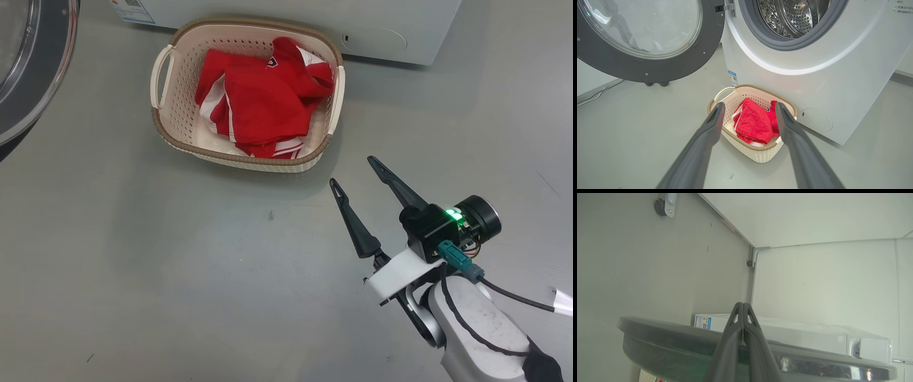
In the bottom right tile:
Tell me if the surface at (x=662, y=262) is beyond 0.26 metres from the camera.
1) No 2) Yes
2) Yes
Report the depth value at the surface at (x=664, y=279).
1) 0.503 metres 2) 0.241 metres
1) 0.503 metres
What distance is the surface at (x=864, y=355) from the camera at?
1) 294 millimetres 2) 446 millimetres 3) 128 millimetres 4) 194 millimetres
1) 294 millimetres
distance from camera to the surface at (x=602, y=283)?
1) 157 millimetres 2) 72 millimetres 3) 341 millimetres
3) 341 millimetres
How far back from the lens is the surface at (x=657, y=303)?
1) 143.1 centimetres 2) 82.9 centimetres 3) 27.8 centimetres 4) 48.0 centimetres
4) 48.0 centimetres
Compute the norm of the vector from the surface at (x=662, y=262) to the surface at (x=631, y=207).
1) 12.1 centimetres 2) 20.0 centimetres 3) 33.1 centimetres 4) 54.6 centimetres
2) 20.0 centimetres
